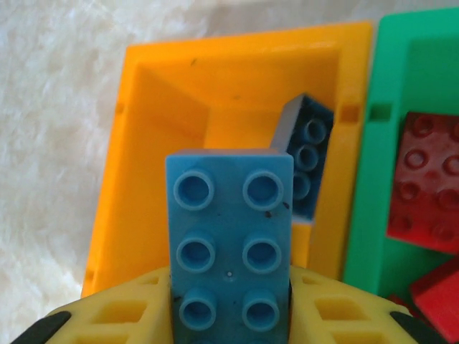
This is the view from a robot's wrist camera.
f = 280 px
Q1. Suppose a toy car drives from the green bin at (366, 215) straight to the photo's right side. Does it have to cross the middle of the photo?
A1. no

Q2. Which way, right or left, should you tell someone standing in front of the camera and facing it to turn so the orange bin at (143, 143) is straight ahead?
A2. right

